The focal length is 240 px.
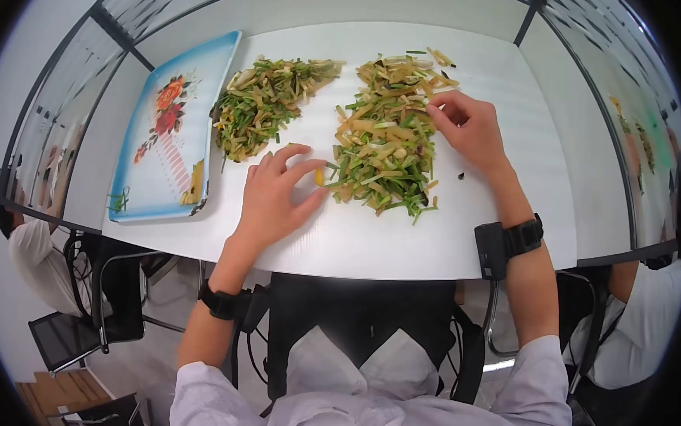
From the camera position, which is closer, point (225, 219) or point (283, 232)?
point (283, 232)

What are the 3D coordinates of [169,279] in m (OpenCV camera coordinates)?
(-1.023, 0.411, 1.127)

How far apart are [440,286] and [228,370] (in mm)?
463

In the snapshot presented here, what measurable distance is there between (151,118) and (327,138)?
0.457m

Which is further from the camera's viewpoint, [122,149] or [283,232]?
[122,149]

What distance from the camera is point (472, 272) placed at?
0.281m

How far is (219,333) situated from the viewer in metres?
0.252

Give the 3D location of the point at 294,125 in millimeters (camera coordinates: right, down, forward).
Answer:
(-70, -134, 343)

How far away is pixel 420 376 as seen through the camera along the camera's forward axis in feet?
1.236

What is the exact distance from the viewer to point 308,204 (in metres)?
0.292

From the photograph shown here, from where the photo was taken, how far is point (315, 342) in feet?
1.369

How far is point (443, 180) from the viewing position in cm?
30.0

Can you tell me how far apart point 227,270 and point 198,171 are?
0.191m

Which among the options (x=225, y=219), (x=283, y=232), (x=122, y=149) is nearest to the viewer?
(x=283, y=232)

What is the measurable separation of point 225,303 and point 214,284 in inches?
1.08

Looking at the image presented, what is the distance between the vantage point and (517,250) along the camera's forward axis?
0.746ft

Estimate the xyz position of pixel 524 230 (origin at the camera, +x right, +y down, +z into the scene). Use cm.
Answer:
(22.2, 2.3, 22.3)

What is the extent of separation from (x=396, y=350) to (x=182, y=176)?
0.510 metres

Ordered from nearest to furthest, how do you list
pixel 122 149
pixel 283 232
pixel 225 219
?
pixel 283 232 < pixel 225 219 < pixel 122 149

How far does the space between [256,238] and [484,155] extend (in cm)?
28.9

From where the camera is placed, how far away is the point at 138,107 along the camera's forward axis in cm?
40.3

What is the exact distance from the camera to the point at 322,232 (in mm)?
305
